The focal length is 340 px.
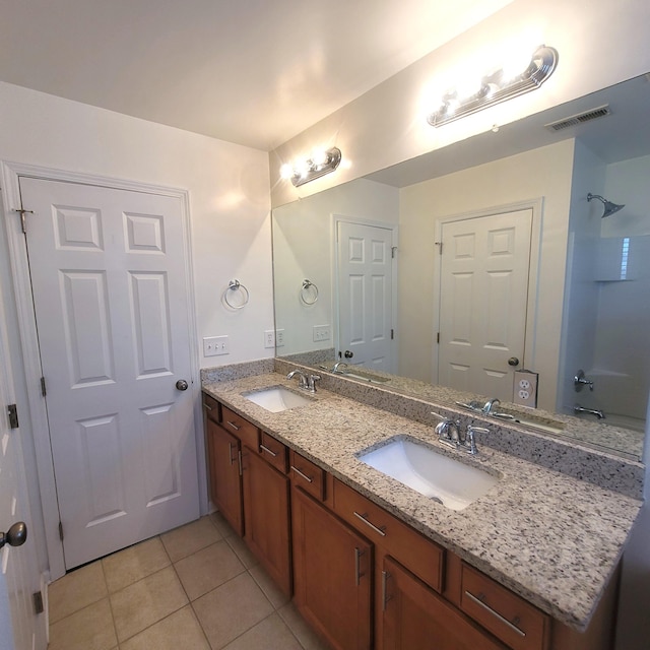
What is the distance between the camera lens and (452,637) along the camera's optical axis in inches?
33.8

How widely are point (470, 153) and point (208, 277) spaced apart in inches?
61.6

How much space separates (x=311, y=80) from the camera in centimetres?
153

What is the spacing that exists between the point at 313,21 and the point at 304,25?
4 centimetres

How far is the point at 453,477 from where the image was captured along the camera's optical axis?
1.23 m

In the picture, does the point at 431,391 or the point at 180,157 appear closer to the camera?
the point at 431,391

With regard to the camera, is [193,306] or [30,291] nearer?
[30,291]

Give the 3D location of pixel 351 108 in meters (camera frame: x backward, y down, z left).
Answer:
(-1.70, -1.09, -0.14)

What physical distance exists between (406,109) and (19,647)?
229 cm

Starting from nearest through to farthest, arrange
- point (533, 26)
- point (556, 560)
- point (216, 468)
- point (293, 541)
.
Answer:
point (556, 560) < point (533, 26) < point (293, 541) < point (216, 468)

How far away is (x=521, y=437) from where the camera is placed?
3.91ft

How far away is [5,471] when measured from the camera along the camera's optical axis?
1.09 meters

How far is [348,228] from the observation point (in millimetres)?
1980

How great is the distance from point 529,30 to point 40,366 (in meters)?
2.40

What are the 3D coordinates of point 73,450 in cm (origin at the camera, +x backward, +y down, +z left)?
(-176, 65, 130)

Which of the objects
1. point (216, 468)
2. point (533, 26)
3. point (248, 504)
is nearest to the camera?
point (533, 26)

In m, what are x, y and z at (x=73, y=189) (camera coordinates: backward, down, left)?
(-1.67, -0.67, 1.24)

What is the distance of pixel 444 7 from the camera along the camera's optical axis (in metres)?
1.13

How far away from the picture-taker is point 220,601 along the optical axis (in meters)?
1.63

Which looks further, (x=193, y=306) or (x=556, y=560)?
(x=193, y=306)

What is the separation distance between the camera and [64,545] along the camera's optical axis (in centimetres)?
177

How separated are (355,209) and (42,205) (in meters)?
1.55

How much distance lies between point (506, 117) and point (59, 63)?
1763 mm
